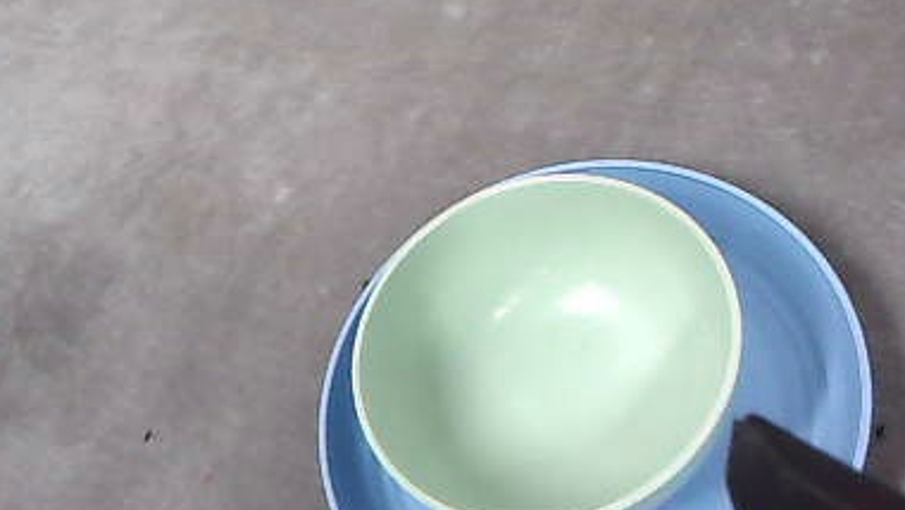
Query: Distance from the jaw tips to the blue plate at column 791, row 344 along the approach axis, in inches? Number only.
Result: 9.2
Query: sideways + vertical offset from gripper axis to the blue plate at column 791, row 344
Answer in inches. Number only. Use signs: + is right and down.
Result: 6.4, 4.6
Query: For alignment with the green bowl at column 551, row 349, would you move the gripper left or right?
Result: right
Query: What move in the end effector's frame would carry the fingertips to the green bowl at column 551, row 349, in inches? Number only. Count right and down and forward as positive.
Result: 3.4, 5.5, 10.7
